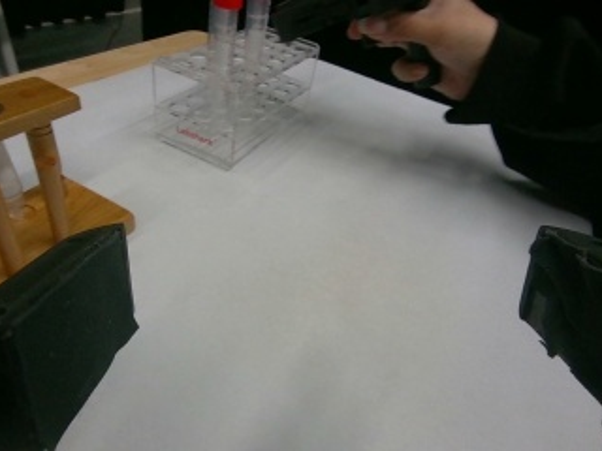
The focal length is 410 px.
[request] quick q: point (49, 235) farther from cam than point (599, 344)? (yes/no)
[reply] Yes
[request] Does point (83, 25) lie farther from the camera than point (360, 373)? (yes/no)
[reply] Yes
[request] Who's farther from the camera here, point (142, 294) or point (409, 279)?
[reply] Point (409, 279) is deeper.
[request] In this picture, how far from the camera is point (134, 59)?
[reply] Maybe 53.1 cm.
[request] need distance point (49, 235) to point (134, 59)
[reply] About 37.9 cm apart.
